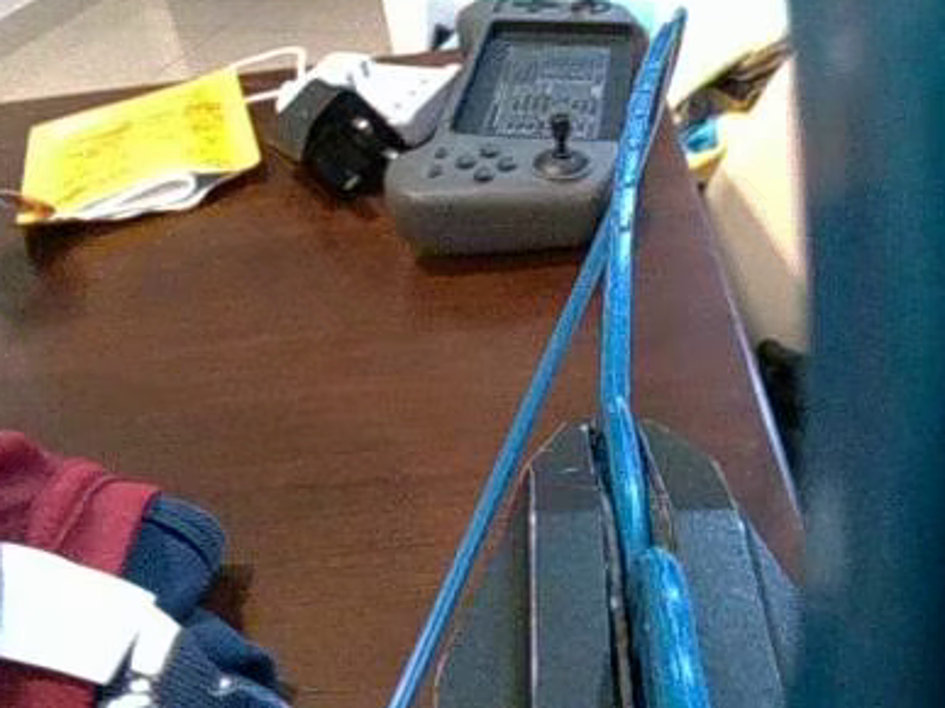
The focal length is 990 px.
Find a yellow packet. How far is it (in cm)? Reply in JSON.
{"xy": [150, 152], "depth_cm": 52.7}
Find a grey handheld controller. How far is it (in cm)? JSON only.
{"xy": [514, 174], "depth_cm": 41.0}
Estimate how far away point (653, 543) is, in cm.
8.0
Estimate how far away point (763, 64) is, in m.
1.004
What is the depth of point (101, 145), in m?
0.546
